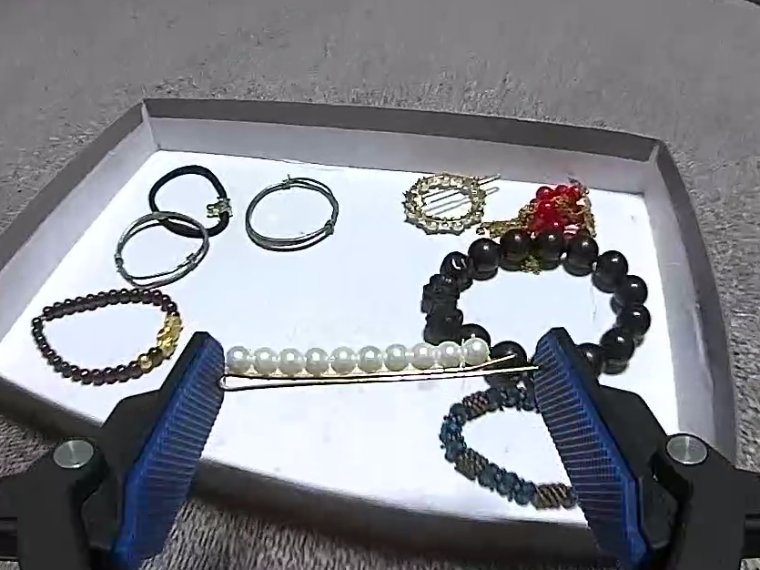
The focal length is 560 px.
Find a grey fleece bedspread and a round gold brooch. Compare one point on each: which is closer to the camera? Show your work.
Grey fleece bedspread: at (382, 16), depth ≈ 46.5 cm
Round gold brooch: at (443, 203), depth ≈ 27.4 cm
Compare the depths: 27.4 < 46.5
Closer to the camera: round gold brooch
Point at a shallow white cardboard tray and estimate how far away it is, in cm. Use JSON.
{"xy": [692, 244], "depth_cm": 20.5}
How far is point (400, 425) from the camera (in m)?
0.185
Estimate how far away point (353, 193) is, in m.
0.285
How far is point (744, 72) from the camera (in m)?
0.390
